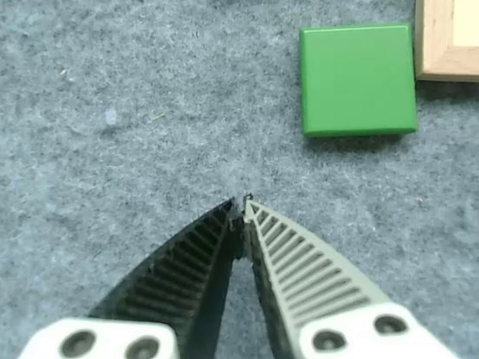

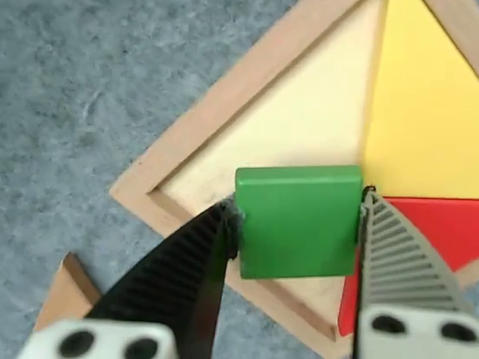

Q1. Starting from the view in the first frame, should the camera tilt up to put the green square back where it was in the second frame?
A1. yes

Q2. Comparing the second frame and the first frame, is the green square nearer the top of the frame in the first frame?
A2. yes

